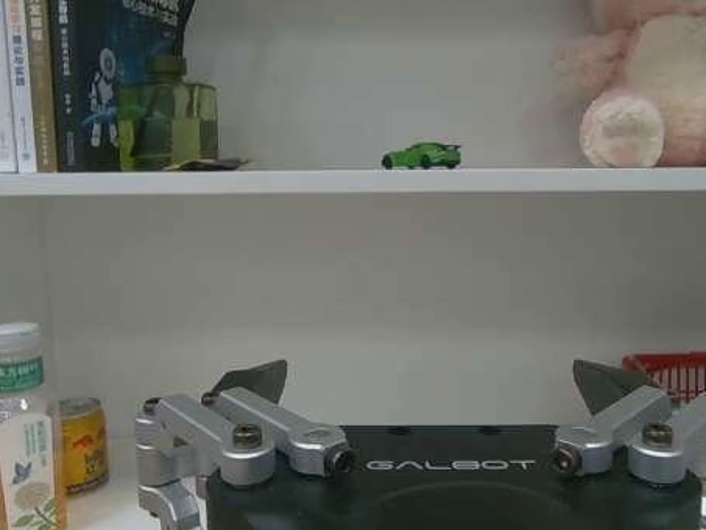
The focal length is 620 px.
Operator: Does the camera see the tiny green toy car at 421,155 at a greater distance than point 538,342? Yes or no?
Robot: No
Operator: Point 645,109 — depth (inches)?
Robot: About 20 inches
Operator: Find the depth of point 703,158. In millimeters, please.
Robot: About 557 millimeters
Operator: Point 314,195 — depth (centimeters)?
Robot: About 75 centimeters
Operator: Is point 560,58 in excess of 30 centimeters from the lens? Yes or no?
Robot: Yes
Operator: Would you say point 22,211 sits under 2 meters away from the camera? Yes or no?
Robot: Yes
